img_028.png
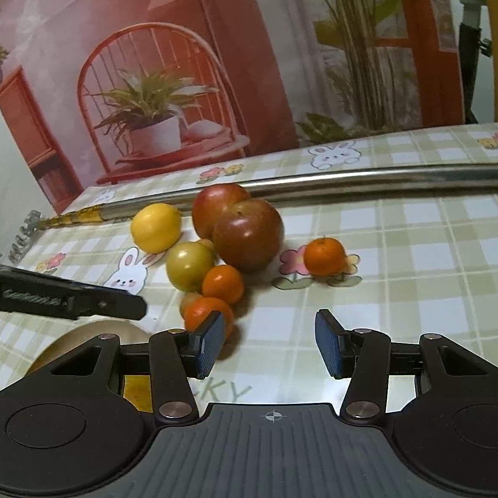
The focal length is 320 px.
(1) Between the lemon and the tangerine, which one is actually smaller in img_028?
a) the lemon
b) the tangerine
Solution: b) the tangerine
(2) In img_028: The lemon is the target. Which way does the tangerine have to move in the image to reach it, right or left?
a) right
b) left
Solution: b) left
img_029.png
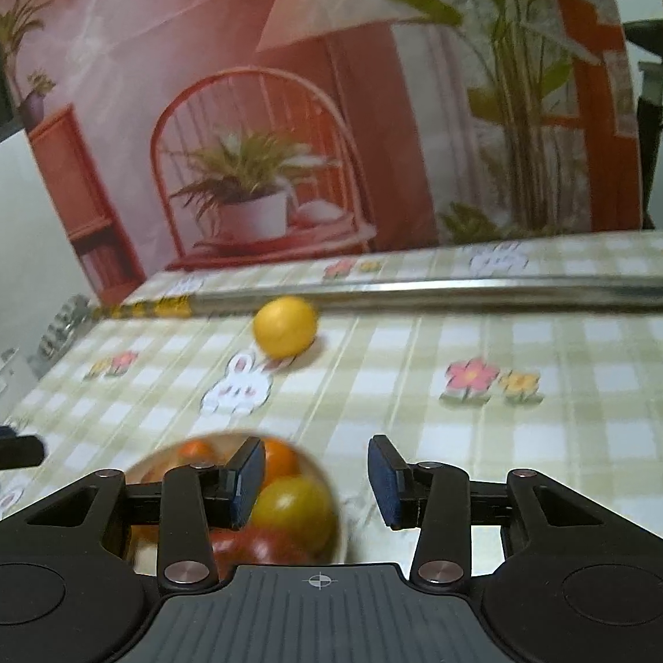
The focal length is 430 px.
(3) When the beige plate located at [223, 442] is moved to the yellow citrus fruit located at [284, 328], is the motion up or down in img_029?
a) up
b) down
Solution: a) up
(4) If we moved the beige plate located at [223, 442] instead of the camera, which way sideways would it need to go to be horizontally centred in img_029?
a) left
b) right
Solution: b) right
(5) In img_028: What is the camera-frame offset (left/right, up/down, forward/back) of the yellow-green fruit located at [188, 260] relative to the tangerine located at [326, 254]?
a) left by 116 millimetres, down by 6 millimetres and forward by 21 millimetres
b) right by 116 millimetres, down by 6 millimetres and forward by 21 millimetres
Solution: a) left by 116 millimetres, down by 6 millimetres and forward by 21 millimetres
